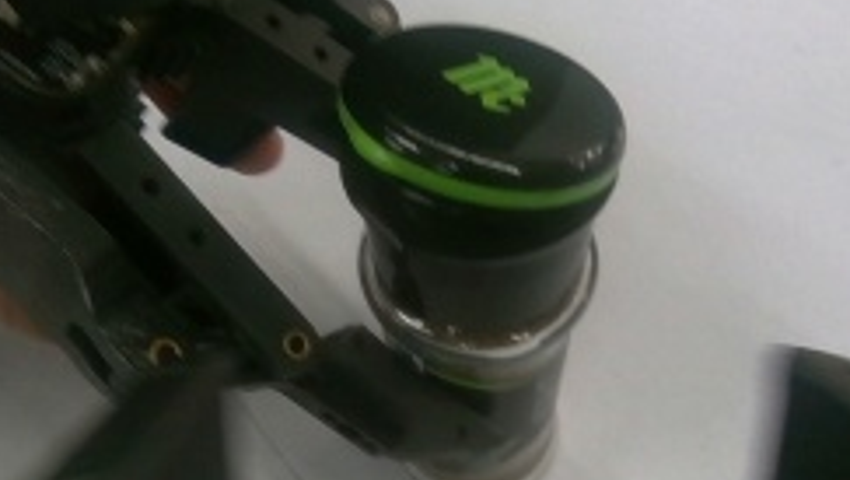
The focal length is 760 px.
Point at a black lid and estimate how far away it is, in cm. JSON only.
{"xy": [477, 117], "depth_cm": 10.3}
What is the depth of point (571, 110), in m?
0.106
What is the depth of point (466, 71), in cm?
10.9
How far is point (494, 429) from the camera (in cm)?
14.8
